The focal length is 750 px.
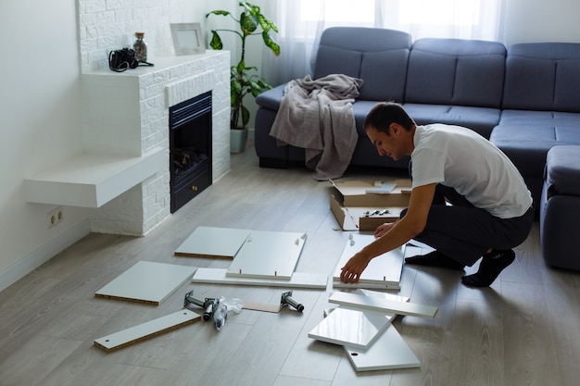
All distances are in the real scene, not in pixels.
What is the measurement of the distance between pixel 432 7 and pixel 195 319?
147 inches

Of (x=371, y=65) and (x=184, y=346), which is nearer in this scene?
(x=184, y=346)

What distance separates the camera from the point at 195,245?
3.91 meters

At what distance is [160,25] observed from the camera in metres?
4.80

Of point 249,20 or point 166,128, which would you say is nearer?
point 166,128

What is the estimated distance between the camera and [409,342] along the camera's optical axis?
293 centimetres

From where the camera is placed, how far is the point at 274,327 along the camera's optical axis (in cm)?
305

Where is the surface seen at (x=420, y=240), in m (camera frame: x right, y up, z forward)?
(0.61, -0.22, 3.54)

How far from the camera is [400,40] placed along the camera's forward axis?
19.0ft

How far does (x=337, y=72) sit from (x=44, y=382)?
378 cm

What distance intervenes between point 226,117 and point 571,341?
10.0ft

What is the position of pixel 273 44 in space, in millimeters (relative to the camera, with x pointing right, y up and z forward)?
(-125, 1145, 5785)

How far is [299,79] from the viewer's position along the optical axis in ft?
19.8

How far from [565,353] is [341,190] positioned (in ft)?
6.43

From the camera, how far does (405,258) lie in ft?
12.5

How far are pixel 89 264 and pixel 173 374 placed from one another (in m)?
1.20

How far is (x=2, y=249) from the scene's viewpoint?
133 inches

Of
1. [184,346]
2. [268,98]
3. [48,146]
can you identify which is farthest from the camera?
[268,98]

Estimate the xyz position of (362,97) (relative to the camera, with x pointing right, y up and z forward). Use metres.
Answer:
(0.56, 0.73, 5.73)

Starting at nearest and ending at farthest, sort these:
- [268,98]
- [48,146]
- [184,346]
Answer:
[184,346], [48,146], [268,98]

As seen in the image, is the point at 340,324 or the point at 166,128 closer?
the point at 340,324

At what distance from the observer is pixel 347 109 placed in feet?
17.3

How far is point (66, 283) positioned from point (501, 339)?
1934mm
